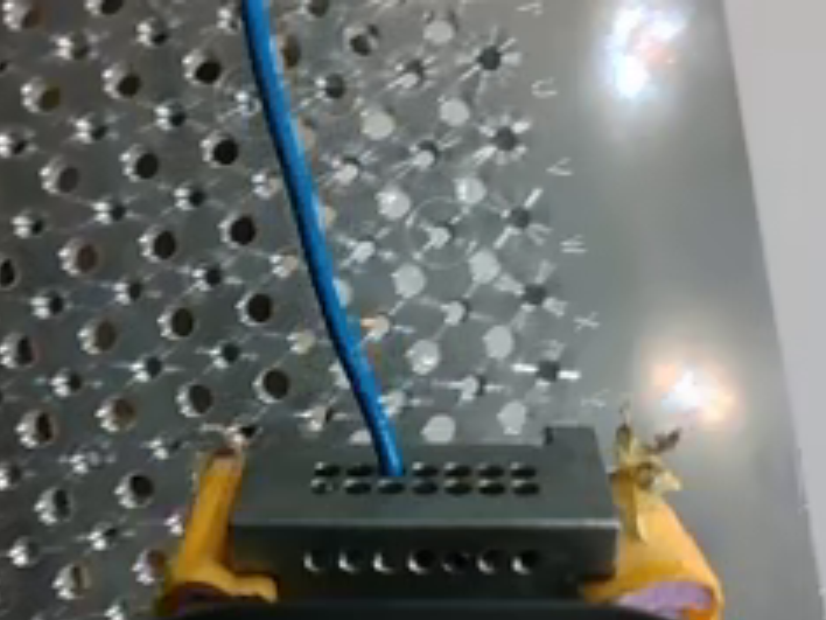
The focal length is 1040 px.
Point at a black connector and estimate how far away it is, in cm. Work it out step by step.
Location: (418, 499)
Edge pixels: (232, 513), (614, 513)
Span in the image = 614 − 232 = 382 px
True span ≈ 4.1 cm
Distance from the camera = focal length × true span ÷ span in the image = 1040 × 4.1 ÷ 382 = 11.2 cm
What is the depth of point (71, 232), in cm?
26.6
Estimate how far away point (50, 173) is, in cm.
26.5
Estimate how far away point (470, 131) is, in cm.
27.2
